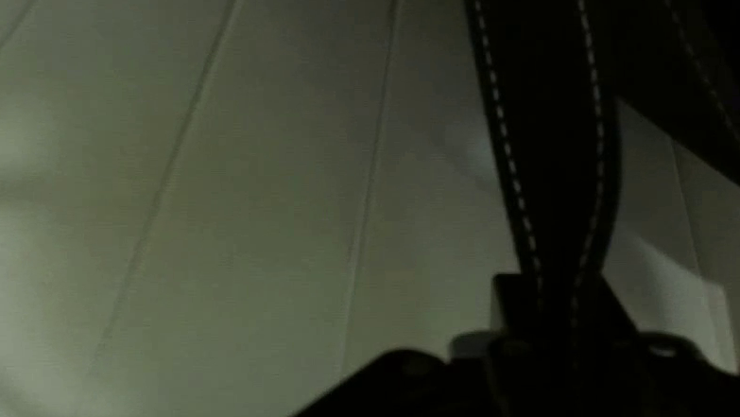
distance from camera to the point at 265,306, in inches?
roughly 10.7 in
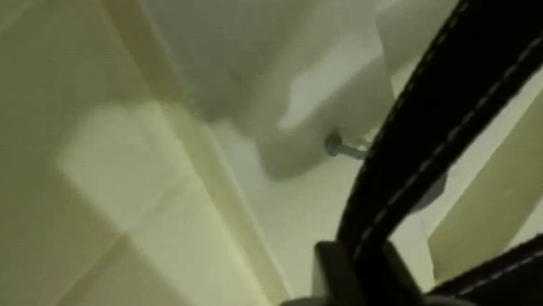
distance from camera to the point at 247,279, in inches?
roughly 11.7 in
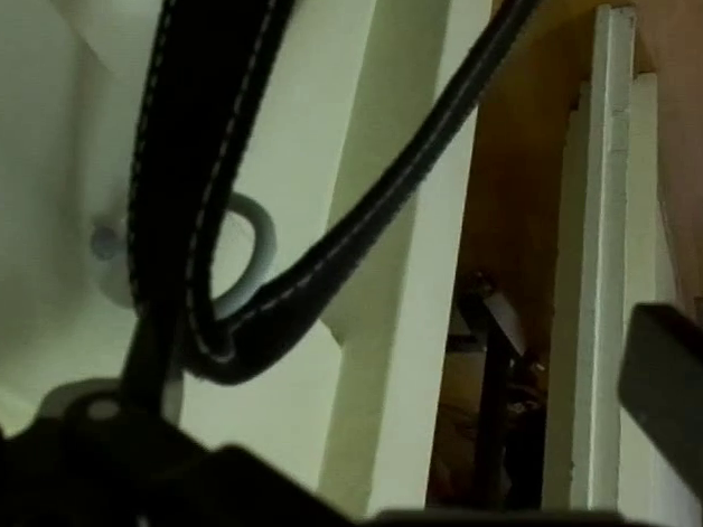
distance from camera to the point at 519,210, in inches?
roughly 90.1 in
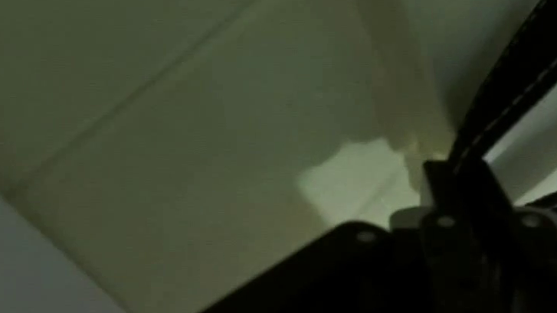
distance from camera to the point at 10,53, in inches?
roughly 4.9 in
